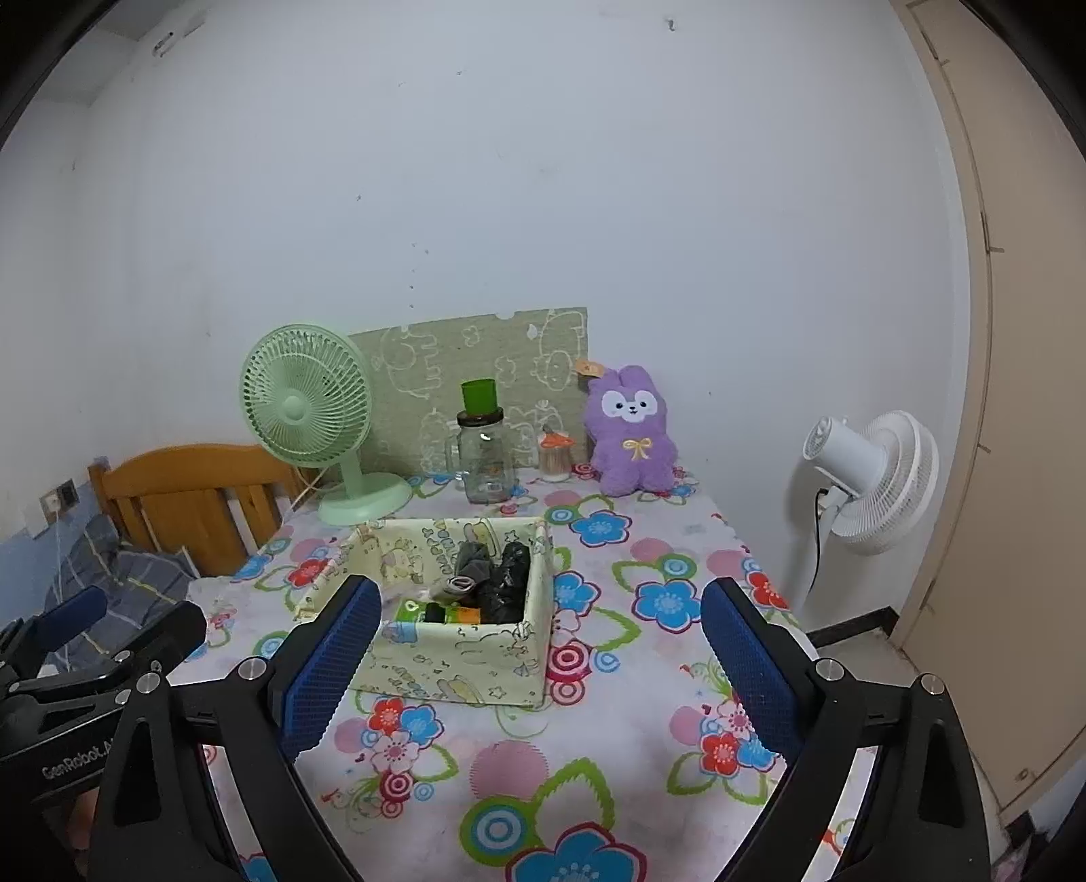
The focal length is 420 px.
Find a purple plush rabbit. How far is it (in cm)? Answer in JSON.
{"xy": [631, 434], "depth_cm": 63.6}
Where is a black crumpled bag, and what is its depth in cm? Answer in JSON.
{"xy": [506, 583], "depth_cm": 35.5}
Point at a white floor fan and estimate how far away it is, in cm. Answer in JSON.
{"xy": [877, 475], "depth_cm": 57.9}
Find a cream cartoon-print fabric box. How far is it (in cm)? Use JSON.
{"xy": [468, 659], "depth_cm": 28.2}
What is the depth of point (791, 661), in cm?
7.0
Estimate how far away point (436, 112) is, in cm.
53.6
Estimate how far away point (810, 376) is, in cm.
72.5
